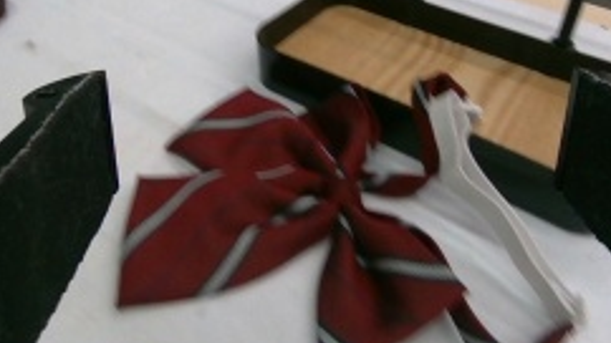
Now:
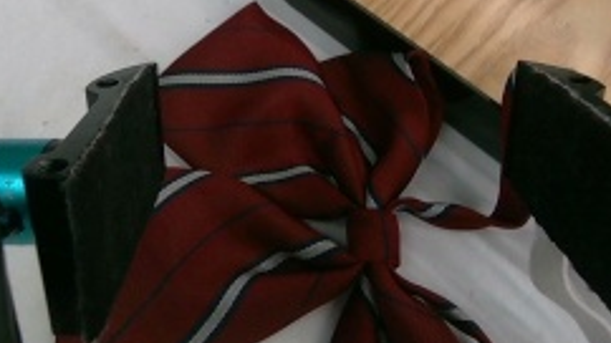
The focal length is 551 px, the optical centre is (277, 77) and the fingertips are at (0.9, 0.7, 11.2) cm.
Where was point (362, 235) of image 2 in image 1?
[335, 190]
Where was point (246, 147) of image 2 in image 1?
[248, 159]
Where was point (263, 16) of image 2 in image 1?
[253, 93]
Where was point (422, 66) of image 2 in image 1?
[361, 91]
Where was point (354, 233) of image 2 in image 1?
[330, 189]
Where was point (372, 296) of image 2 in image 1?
[348, 225]
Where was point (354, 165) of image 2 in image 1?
[324, 156]
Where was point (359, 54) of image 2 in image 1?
[320, 101]
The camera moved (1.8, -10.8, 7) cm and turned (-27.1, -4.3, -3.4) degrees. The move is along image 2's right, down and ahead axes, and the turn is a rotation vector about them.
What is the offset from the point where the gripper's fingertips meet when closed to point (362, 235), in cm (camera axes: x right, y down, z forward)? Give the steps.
Match in image 1: (335, 190)
Lens distortion: small
Corrected for the turn = (335, 190) rotated by (27.1, 4.3, 3.4) degrees = (380, -71)
Parallax in y = -71 - 235 = -306 px
Pixels from centre = -71 - 77 = -148 px
Depth = (focal length × move down - pixels from centre × move ahead) / parallax = (551 × (-10.8) - (-148) × 7) / (-306) = (-5950.8 - (-1036)) / (-306) = -4914.8 / (-306) = 16.1 cm
Right of the camera = (x - centre x) × depth / focal length = (362 - 277) × 16.1 / 551 = 2.5 cm
Down from the camera = (y - centre y) × depth / focal length = (235 - 77) × 16.1 / 551 = 4.6 cm
Offset = (right, down, depth) - fingertips = (2.5, 4.6, 16.1) - (0.9, 0.7, 11.2) = (1.6, 3.9, 4.9) cm
Between the fingers? no
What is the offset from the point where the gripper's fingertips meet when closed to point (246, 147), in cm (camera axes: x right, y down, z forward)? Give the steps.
Match in image 1: (248, 159)
Lens distortion: small
Corrected for the turn = (248, 159) rotated by (27.1, 4.3, 3.4) degrees = (293, -109)
Parallax in y = -109 - 147 = -256 px
Pixels from centre = -109 - 77 = -186 px
Depth = (focal length × move down - pixels from centre × move ahead) / parallax = (551 × (-10.8) - (-186) × 7) / (-256) = (-5950.8 - (-1302)) / (-256) = -4648.8 / (-256) = 18.2 cm
Right of the camera = (x - centre x) × depth / focal length = (246 - 277) × 18.2 / 551 = -1.0 cm
Down from the camera = (y - centre y) × depth / focal length = (147 - 77) × 18.2 / 551 = 2.3 cm
Offset = (right, down, depth) - fingertips = (-1.0, 2.3, 18.2) - (0.9, 0.7, 11.2) = (-1.9, 1.6, 7.0) cm
Between the fingers? no
